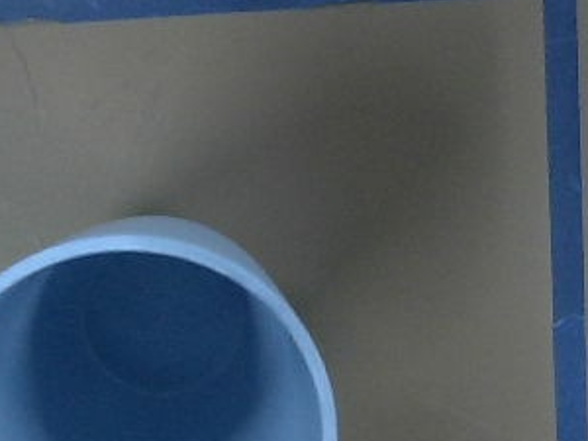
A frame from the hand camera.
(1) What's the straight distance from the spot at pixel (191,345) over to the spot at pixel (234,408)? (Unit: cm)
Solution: about 2.6cm
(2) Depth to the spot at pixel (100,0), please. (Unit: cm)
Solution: about 25.5cm
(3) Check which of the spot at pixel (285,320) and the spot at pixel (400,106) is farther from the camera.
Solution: the spot at pixel (400,106)
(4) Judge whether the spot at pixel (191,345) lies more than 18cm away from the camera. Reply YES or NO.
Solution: YES
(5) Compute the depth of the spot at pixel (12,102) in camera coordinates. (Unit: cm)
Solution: about 25.7cm
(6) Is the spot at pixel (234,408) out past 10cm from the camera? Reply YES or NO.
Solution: YES
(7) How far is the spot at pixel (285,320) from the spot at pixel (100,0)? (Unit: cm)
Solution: about 13.1cm
